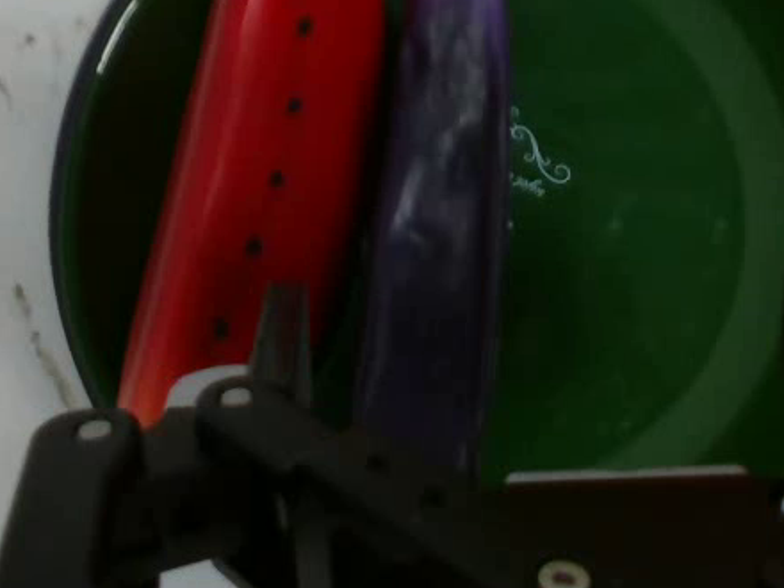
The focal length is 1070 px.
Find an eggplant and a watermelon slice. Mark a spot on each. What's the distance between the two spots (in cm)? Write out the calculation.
Eggplant: at (442, 147), depth: about 25.9 cm
Watermelon slice: at (269, 136), depth: about 25.0 cm
Gap in the image plane: about 4.1 cm
Depth gap = 25.9 - 25.0 = 0.9 cm
Distance = sqrt(gap in the image plane^2 + depth gap^2) = sqrt(4.1^2 + 0.9^2) = 4.2 cm
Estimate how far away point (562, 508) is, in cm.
11.4
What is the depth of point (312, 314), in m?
0.284
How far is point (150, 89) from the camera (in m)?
0.300
